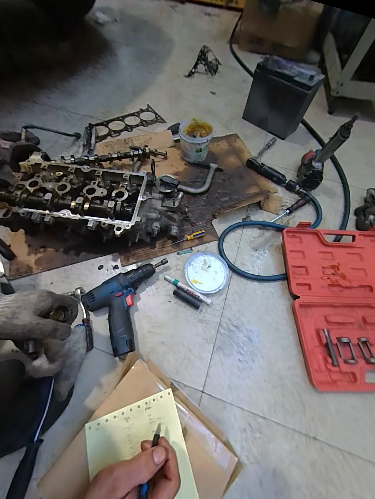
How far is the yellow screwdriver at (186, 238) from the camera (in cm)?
57.7
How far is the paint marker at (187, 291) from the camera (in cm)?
51.0
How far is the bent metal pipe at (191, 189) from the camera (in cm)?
69.5
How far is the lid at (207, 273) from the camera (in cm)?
54.2
